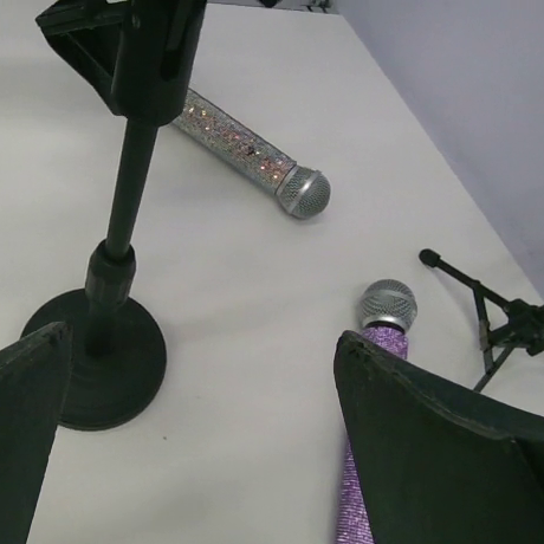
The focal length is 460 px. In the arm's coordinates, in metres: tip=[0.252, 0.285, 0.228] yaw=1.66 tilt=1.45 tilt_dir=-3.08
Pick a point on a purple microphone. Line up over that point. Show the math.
Purple microphone: at (355, 519)
Going straight down, the gripper lands at: (116, 466)
Offset right in the picture ≈ 0.165 m
Offset up in the picture ≈ -0.029 m
Picture right, in the arm's axes = (cos(yaw), sin(yaw)) = (cos(1.66), sin(1.66)) = (-0.089, 0.996)
Picture up, in the arm's axes = (-sin(yaw), cos(yaw)) = (-0.996, -0.089)
Move = offset right * picture right + offset up * picture up = 0.165 * (-0.089, 0.996) + (-0.029) * (-0.996, -0.089) = (0.014, 0.167) m
New position = tip + move = (0.252, 0.285) + (0.014, 0.167) = (0.266, 0.452) m
Distance to move = sqrt(0.014^2 + 0.167^2) = 0.168 m
Lined up already (within 0.02 m)? 0.168 >= 0.02, so no
